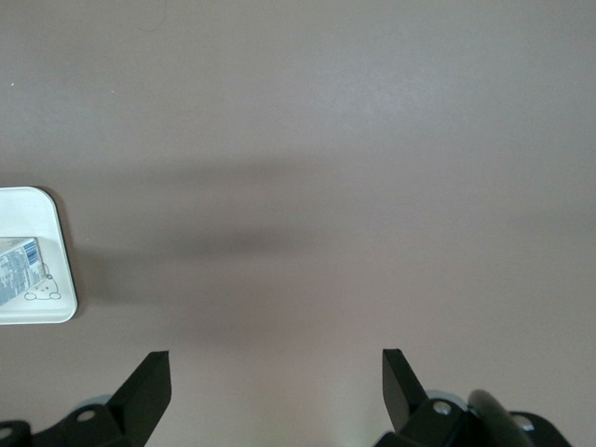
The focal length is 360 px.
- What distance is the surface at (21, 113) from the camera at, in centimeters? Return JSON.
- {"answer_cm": 49.9}
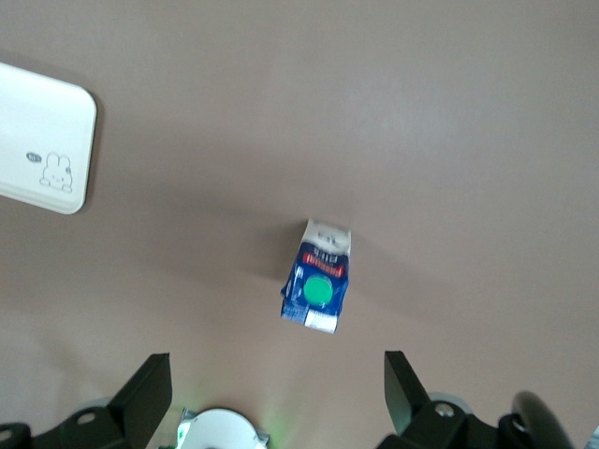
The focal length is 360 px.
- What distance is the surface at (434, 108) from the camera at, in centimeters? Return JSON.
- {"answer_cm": 56.0}
